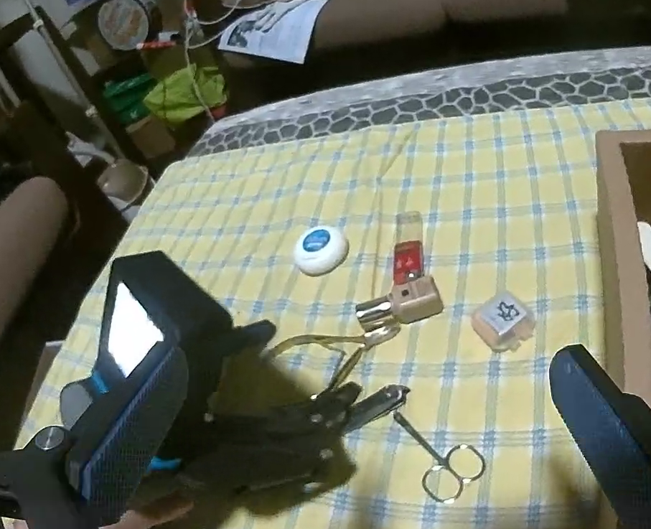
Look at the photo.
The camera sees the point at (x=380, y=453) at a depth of 25 centimeters.
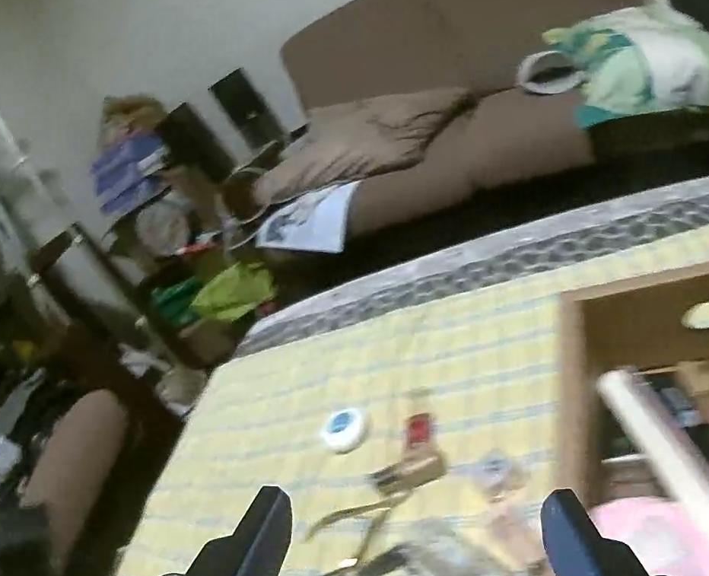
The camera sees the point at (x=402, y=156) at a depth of 107 centimeters.
